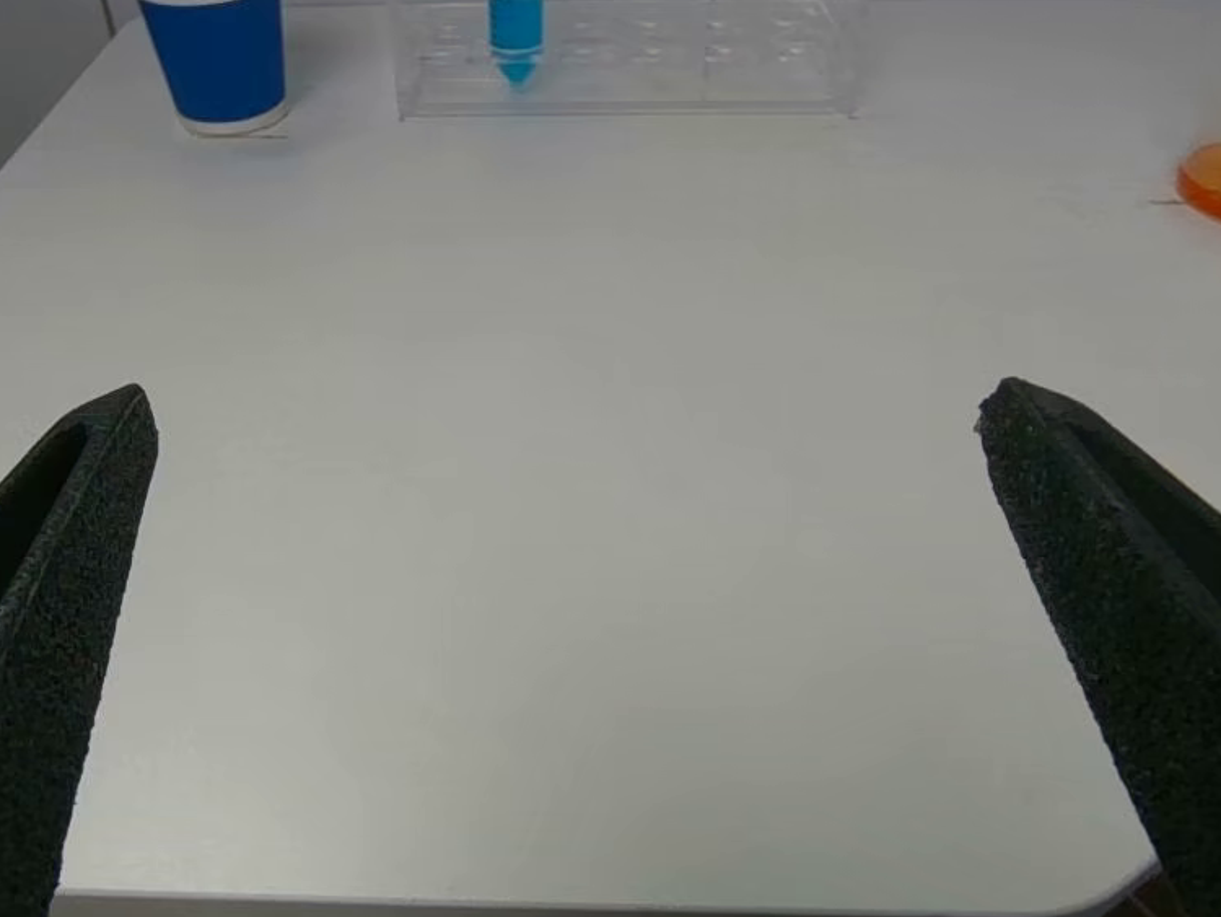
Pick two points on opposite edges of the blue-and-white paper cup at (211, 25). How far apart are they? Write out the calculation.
Real size ≈ 6.4 cm
Edge pixels: (149, 28), (280, 22)
Size in the image = √((280 - 149)² + (28 - 22)²) = 131 px
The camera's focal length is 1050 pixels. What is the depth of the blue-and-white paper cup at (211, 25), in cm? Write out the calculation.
Depth = focal length × real size / size in the image = 1050 × 6.4 / 131 = 51.3 cm
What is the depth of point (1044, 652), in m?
0.288
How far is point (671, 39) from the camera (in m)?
0.564
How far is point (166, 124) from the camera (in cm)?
55.7
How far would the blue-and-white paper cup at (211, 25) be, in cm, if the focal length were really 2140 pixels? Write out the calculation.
Depth = focal length × real size / size in the image = 2140 × 6.4 / 131 = 104.5 cm
